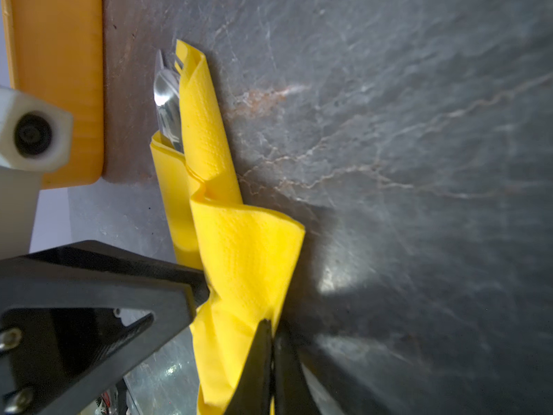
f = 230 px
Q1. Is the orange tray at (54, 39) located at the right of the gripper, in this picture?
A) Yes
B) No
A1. B

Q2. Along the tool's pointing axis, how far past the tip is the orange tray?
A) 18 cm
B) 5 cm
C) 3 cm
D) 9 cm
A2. A

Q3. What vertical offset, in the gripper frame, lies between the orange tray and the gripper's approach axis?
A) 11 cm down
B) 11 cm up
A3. B

